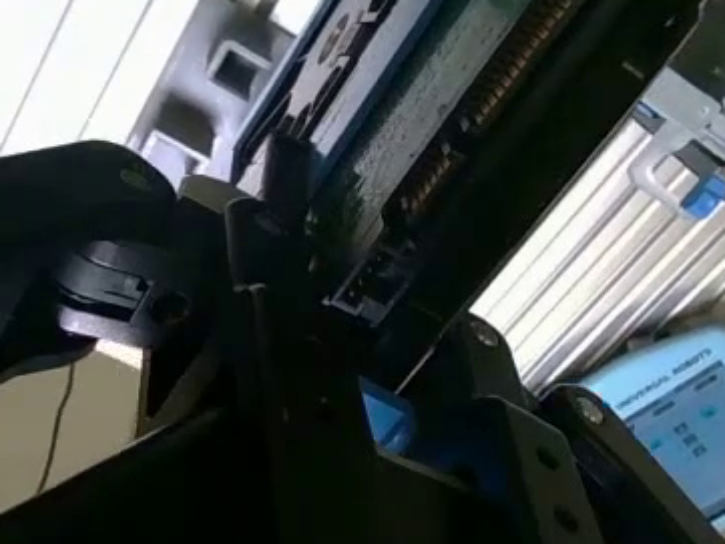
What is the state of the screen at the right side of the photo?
Switched on.
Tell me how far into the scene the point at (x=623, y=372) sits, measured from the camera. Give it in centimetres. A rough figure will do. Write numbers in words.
sixty centimetres
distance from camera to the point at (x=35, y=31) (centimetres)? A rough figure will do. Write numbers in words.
forty-six centimetres
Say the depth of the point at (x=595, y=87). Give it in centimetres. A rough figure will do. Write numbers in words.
eleven centimetres
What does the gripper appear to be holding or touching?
The gripper appears to be holding a dark, flat electronic device with a row of metallic contacts along its edge.
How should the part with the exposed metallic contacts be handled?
Gently, without touching the contacts.
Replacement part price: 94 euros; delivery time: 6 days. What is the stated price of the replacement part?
The stated price of the replacement part is 94 euros.
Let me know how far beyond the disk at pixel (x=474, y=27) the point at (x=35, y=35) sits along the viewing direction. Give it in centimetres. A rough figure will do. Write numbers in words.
thirty-four centimetres
